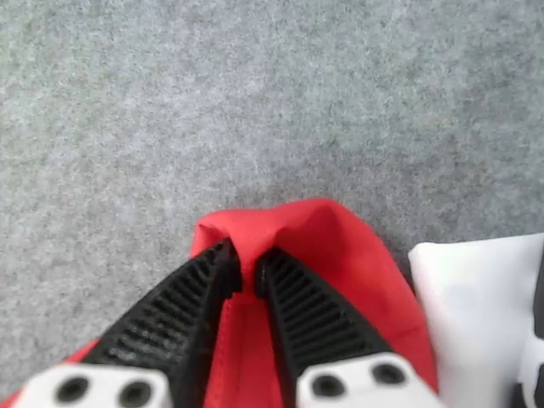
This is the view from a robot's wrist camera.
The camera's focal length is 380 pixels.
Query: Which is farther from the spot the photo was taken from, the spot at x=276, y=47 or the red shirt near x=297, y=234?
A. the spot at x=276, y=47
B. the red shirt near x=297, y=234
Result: A.
